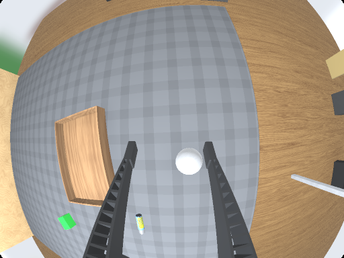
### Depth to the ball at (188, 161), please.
19.3 cm.

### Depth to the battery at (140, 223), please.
22.4 cm.

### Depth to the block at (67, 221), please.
23.2 cm.

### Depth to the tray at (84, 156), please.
25.6 cm.

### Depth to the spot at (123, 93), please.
25.9 cm.

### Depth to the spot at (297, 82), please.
101.6 cm.

